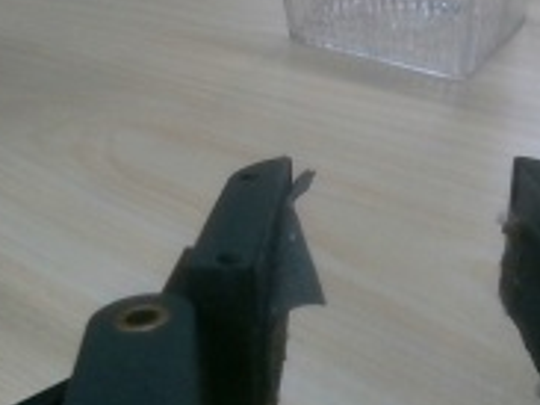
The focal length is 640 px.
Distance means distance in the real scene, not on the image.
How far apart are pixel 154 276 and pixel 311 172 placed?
6.7 centimetres

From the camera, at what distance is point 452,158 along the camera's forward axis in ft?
0.769

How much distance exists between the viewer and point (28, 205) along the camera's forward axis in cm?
24.2

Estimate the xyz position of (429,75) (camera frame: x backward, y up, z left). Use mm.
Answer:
(-280, 57, -72)

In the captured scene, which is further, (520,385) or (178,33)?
(178,33)

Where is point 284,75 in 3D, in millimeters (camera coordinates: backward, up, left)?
(-293, 58, -7)

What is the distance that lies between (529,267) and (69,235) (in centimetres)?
17.6

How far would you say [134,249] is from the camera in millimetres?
218

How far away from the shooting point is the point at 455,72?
0.896ft

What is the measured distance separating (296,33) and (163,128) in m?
0.091

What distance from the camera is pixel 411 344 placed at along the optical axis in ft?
0.575

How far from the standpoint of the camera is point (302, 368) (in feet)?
0.572

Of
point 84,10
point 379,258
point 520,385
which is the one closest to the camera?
point 520,385

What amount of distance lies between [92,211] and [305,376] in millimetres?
104

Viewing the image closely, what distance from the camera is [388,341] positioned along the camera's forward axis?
0.580 feet

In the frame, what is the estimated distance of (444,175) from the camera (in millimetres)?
227

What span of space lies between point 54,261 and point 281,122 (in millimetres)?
102

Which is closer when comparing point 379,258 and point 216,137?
point 379,258

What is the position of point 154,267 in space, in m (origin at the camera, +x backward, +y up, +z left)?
(-0.210, -0.020, 0.036)

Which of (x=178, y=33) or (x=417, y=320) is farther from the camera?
(x=178, y=33)

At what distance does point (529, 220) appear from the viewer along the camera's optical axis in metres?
0.085

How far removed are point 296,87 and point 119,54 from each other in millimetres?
99

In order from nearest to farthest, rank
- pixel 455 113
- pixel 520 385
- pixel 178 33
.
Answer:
pixel 520 385 < pixel 455 113 < pixel 178 33
